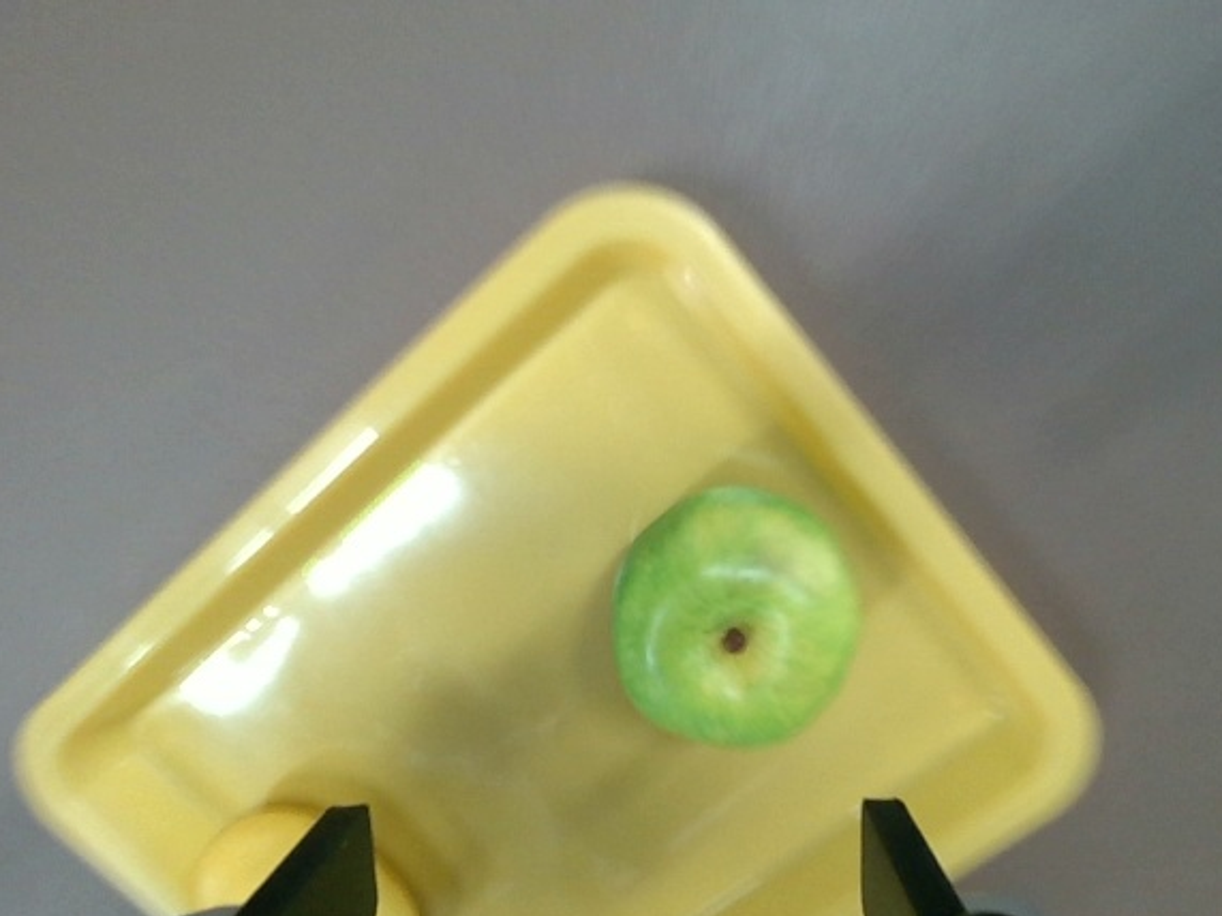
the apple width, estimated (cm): 7.3
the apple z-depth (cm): 24.4
